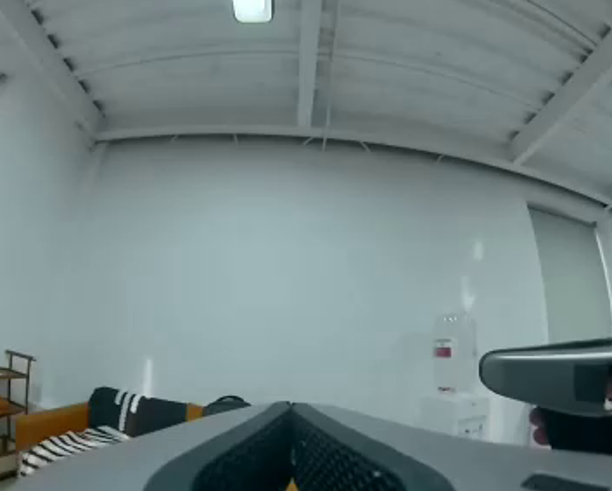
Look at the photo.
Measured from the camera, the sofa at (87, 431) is 1.09 m away.
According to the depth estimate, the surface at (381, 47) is 1.52 m from the camera.
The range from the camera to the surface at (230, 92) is 1.90 m.
